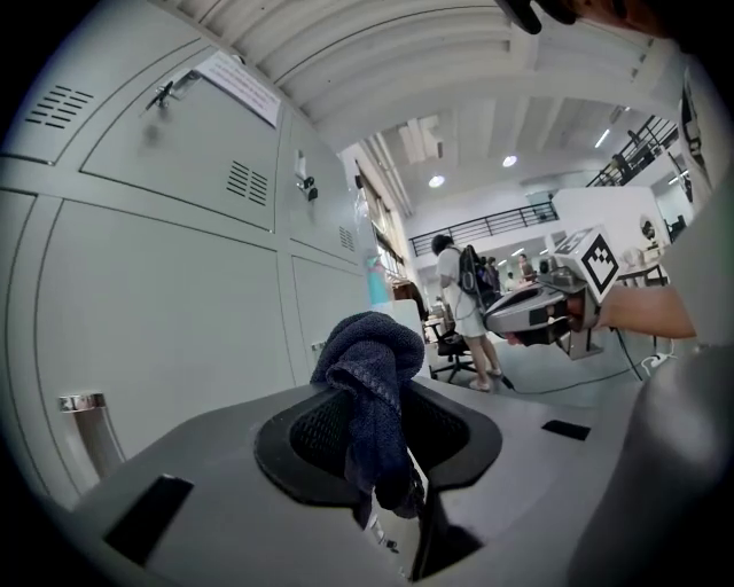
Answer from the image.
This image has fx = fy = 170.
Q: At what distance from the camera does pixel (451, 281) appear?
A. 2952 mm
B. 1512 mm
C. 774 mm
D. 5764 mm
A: B
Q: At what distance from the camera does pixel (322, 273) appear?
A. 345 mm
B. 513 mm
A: A
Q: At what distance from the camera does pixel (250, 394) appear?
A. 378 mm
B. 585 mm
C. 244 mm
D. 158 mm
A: D
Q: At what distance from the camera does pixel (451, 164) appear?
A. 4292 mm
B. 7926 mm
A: A
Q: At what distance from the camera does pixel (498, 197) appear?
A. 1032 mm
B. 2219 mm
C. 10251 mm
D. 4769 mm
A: D
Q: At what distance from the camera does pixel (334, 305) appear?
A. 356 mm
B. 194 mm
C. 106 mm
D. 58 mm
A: A
